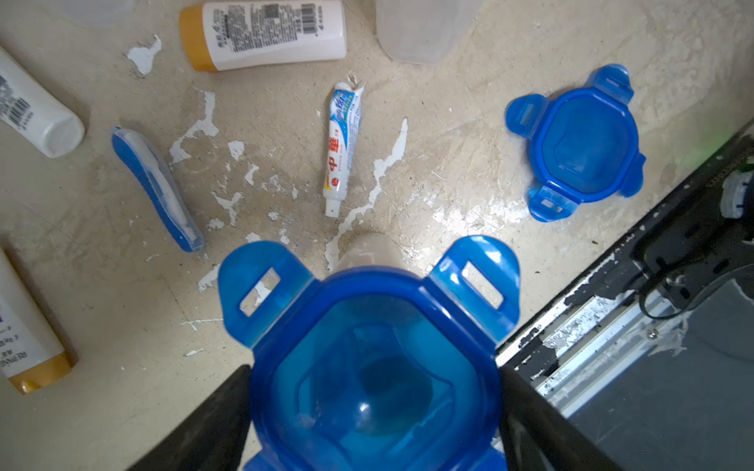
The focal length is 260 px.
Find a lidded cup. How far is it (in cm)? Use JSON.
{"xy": [366, 310], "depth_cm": 8.5}
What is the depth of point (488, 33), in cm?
21.3
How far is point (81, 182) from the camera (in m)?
0.23
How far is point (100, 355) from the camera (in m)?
0.24
